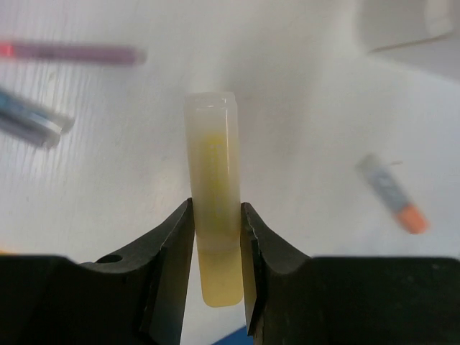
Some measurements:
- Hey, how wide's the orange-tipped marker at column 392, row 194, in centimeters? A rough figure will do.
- Around 3 centimeters.
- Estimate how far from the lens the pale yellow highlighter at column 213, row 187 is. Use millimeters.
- Around 126 millimeters.
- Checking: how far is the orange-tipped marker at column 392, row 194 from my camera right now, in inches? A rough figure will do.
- Around 12 inches.
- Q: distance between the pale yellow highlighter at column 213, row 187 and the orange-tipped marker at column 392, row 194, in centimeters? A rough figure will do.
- Around 27 centimeters.
